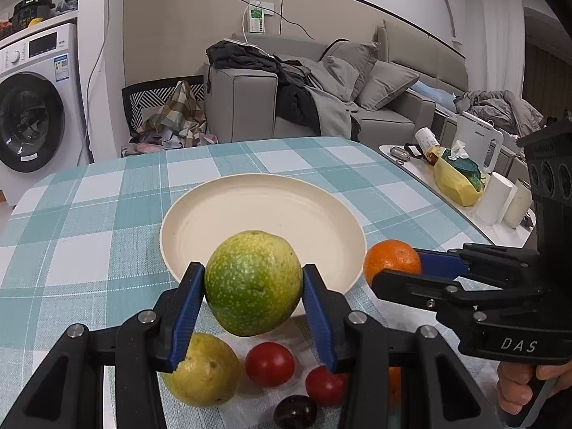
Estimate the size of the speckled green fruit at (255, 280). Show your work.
Real size ≈ 4.5 cm
Endpoints: (208, 304), (298, 259)
Size in pixels = sqrt((298 - 208)^2 + (304 - 259)^2) = 101 px
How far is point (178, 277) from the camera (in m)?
0.179
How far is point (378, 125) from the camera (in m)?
1.150
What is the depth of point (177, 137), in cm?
138.1
